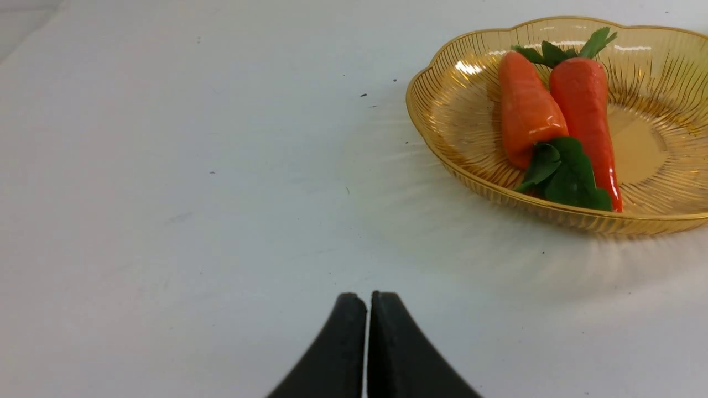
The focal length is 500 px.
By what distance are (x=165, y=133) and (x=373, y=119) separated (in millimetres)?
168

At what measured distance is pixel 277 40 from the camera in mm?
522

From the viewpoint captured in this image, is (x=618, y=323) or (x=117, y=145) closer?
(x=618, y=323)

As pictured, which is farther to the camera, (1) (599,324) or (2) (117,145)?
(2) (117,145)

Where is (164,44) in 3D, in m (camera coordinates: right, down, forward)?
(-0.201, -0.168, 0.524)

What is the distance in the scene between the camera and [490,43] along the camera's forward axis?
0.406 metres

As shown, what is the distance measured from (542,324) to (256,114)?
0.906ft

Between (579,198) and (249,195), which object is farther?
(249,195)

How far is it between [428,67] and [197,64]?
9.39 inches

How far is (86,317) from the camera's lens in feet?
0.898

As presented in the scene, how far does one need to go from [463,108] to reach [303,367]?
33.4 centimetres

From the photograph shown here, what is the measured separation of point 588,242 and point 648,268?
0.109ft

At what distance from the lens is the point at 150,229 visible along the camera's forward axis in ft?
1.057

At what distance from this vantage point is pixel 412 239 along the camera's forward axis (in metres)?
0.304

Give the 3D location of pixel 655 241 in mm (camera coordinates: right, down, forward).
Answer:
(175, 22, 295)

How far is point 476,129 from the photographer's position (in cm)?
37.2

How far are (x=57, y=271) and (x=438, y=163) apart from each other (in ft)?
0.832

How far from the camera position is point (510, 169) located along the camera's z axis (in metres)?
0.341

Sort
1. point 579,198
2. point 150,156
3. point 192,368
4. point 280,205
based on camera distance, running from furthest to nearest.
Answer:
point 150,156
point 280,205
point 579,198
point 192,368

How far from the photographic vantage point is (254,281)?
0.286m

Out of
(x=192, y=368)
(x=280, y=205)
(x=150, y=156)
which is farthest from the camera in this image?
(x=150, y=156)

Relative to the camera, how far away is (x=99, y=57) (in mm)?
506

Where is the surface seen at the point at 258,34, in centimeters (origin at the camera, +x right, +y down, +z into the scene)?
(-10.4, -18.2, 53.3)
